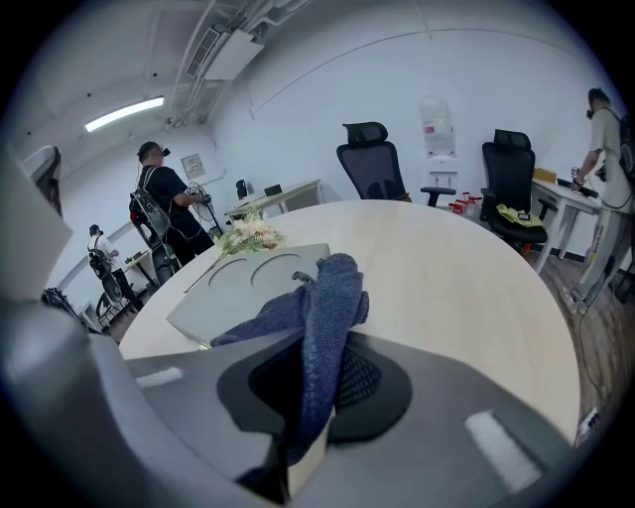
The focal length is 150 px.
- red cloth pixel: not found
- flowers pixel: (250, 235)
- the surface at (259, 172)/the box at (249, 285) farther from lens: the surface at (259, 172)
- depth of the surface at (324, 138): 159.5 cm
